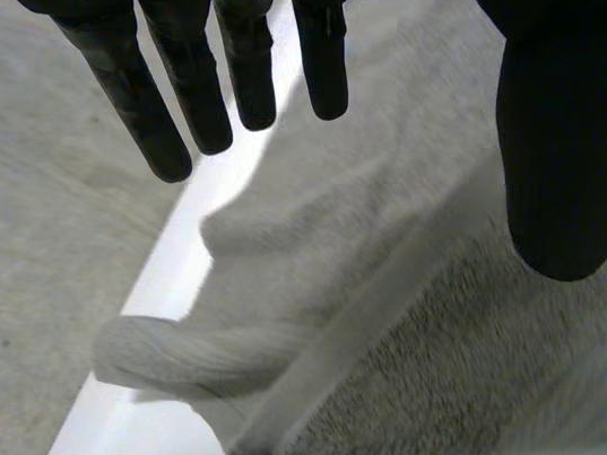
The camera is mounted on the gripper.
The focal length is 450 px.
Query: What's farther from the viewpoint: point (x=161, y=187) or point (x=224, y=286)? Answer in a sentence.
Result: Point (x=161, y=187), it's more distant.
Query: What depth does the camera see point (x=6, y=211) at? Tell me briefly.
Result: Maybe 0.552m.
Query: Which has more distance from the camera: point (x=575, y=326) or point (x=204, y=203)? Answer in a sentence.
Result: Point (x=204, y=203) is more distant.
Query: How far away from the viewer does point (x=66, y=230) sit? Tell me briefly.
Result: About 0.588m from the camera.
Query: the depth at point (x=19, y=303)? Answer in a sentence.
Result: It's roughly 0.542m from the lens.
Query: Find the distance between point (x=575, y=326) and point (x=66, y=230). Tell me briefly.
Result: Close to 0.600m.
